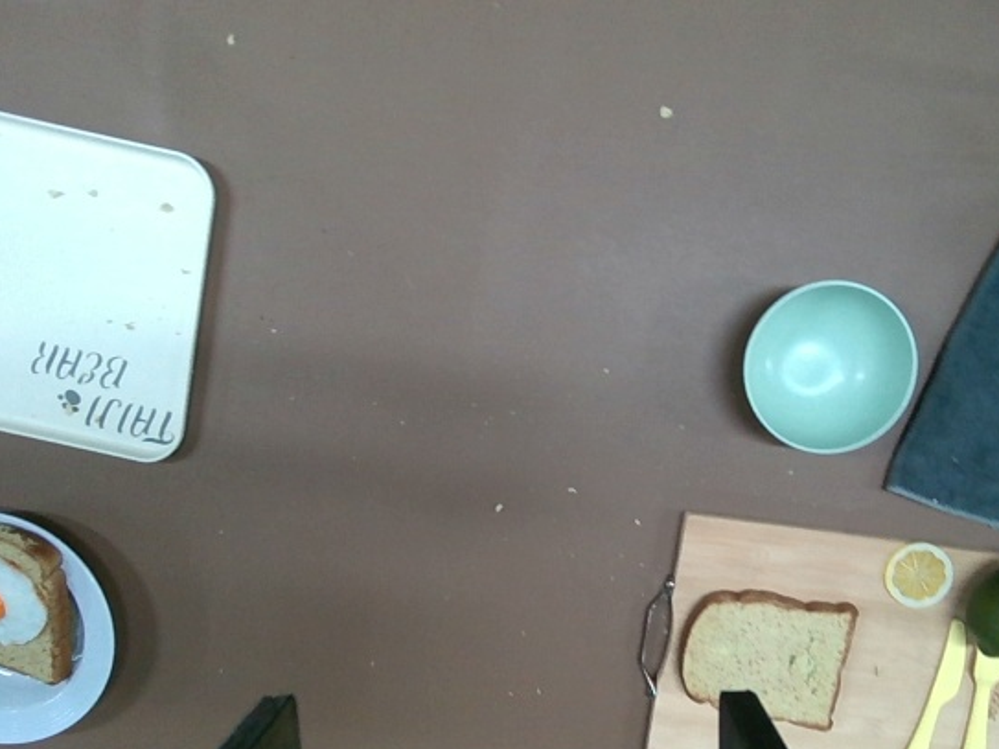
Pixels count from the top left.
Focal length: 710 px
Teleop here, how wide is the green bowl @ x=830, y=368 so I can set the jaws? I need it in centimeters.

about 13.1 centimeters

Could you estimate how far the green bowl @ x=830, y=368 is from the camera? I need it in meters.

about 0.589 meters

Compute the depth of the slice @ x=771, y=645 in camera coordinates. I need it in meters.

about 0.628 meters

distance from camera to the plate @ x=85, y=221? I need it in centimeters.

about 60.2 centimeters

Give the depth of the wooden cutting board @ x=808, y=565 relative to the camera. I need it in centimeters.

about 61.6 centimeters

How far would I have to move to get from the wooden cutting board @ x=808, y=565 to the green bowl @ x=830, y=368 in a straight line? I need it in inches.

about 6.7 inches

